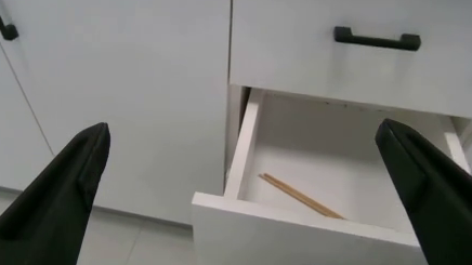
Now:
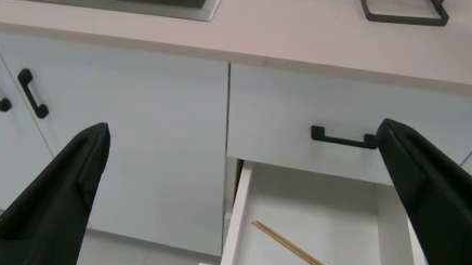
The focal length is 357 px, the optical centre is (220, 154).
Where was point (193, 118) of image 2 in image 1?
[188, 27]
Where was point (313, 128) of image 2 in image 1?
[337, 29]
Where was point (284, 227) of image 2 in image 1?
[297, 180]
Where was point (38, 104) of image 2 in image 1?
[5, 23]
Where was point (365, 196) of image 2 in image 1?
hidden
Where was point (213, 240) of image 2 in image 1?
hidden
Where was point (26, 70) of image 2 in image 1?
out of view
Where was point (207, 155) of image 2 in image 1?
[205, 82]
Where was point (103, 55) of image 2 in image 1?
out of view
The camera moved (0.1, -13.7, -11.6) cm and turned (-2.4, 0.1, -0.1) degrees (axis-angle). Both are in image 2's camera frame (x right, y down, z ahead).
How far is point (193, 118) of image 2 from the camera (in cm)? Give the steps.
Match in image 1: (188, 27)
Lens distortion: small
Corrected for the turn = (188, 27) rotated by (2.4, -0.1, 0.1) degrees = (187, 10)
Parallax in y = 10 − 118 = -108 px
Pixels from centre = 10 − 154 = -144 px
Depth = (focal length × move down − pixels from centre × move ahead) / parallax = (357 × (-13.7) − (-144) × (-11.6)) / (-108) = (-4890.9 − 1670.4) / (-108) = -6561.3 / (-108) = 60.8 cm
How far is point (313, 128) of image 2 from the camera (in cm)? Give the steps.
Match in image 1: (337, 29)
Lens distortion: small
Corrected for the turn = (337, 29) rotated by (2.4, -0.1, 0.1) degrees = (338, 12)
Parallax in y = 12 − 128 = -116 px
Pixels from centre = 12 − 154 = -142 px
Depth = (focal length × move down − pixels from centre × move ahead) / parallax = (357 × (-13.7) − (-142) × (-11.6)) / (-116) = (-4890.9 − 1647.2) / (-116) = -6538.1 / (-116) = 56.4 cm
